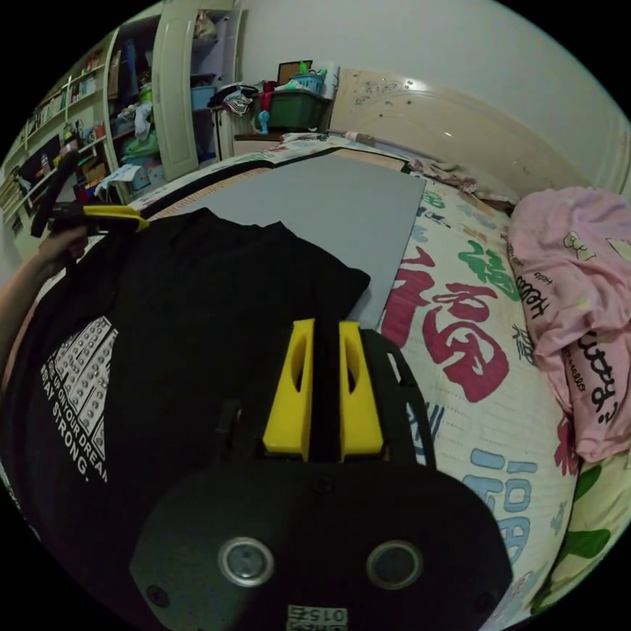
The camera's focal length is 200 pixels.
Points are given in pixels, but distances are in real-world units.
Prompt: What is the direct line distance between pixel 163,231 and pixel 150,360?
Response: 31.5 centimeters.

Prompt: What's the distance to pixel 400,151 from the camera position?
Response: 130.3 centimeters.

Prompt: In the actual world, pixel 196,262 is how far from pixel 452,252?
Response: 51.4 centimeters.

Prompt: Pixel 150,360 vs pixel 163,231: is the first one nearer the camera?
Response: Yes.

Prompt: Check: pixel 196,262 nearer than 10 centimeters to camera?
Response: No.

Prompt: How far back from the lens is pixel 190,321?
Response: 22.3 centimeters.

